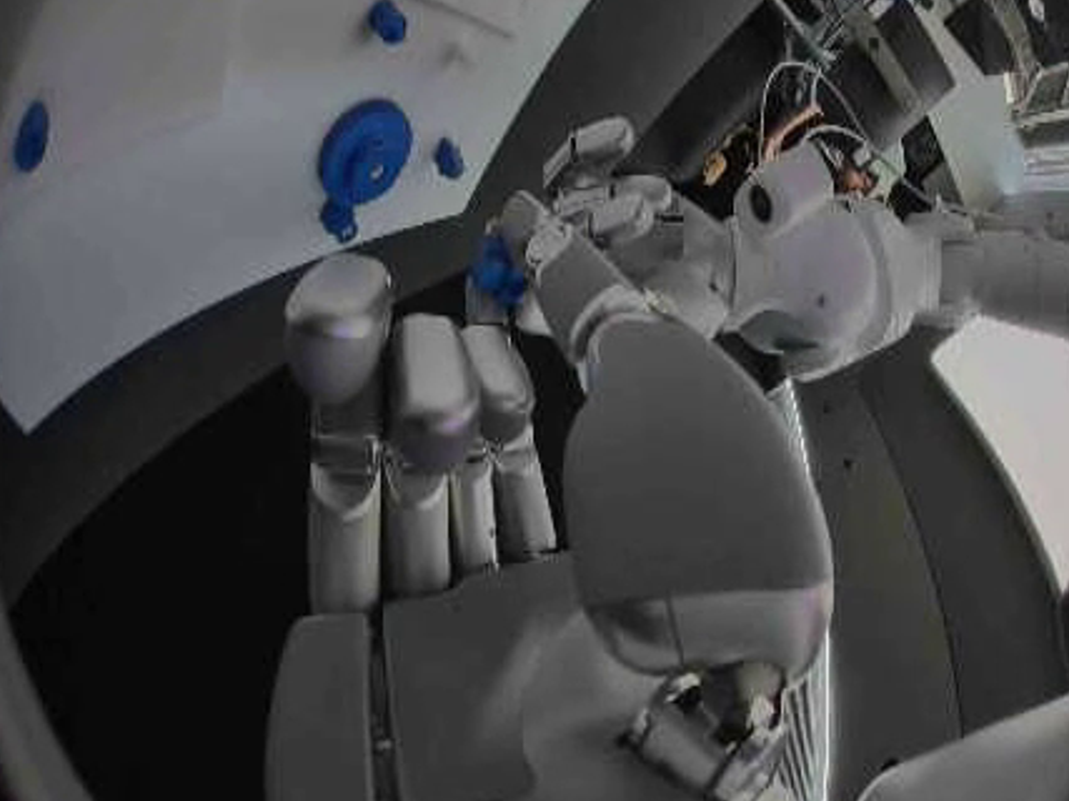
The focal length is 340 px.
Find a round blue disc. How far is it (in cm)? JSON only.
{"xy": [364, 151], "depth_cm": 15.3}
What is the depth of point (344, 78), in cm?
12.5
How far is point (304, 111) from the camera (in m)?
0.120
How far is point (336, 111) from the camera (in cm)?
13.6
